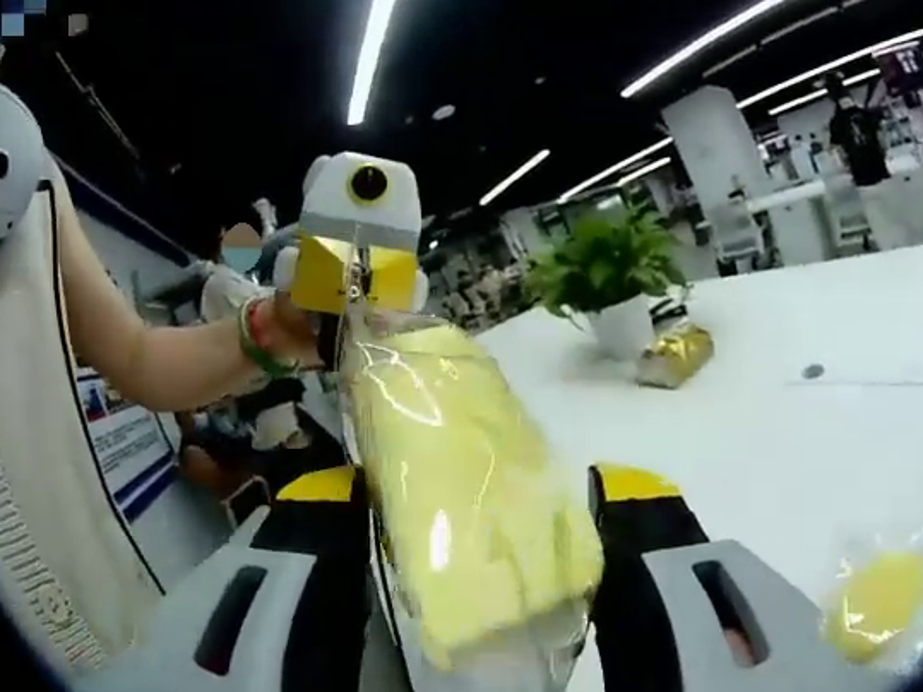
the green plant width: 18.8 cm
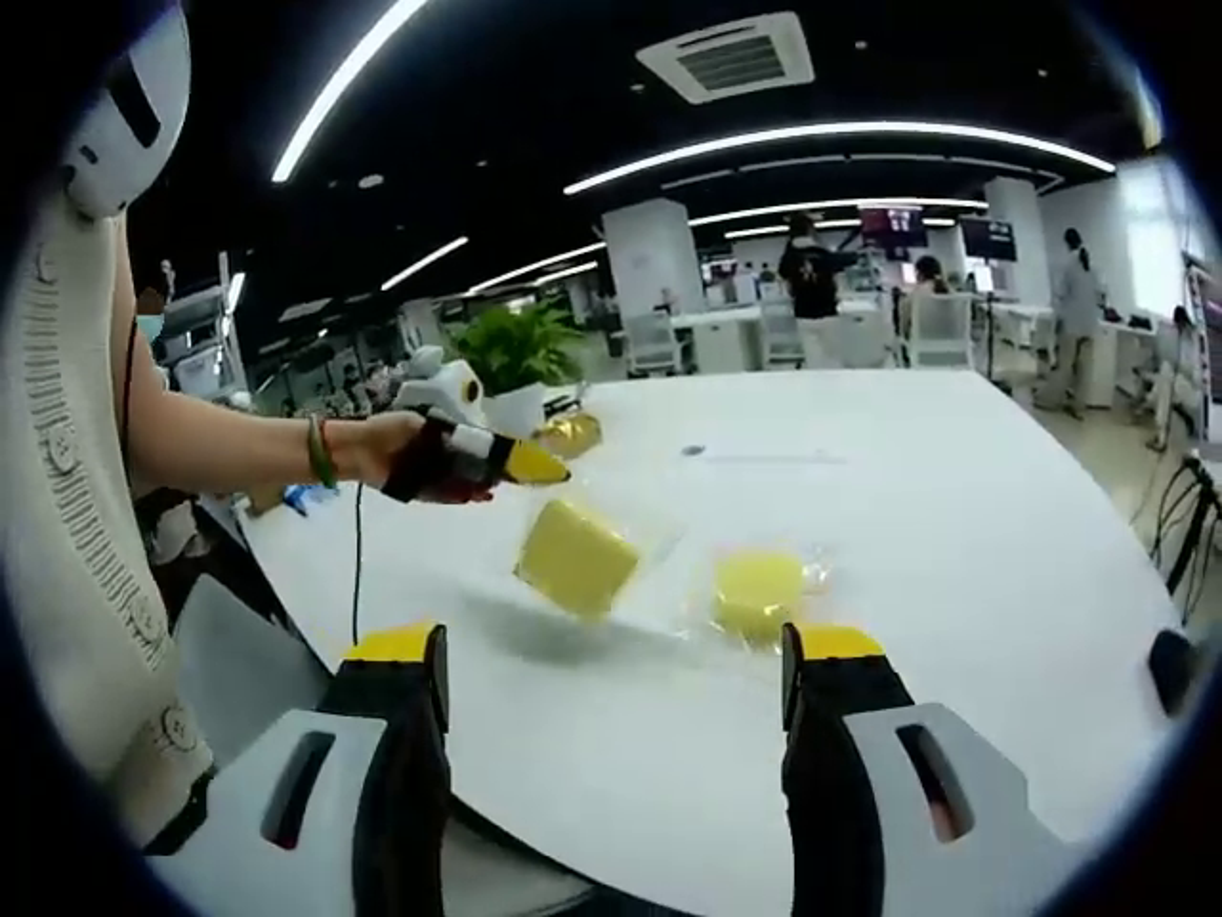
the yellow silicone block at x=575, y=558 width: 8.2 cm
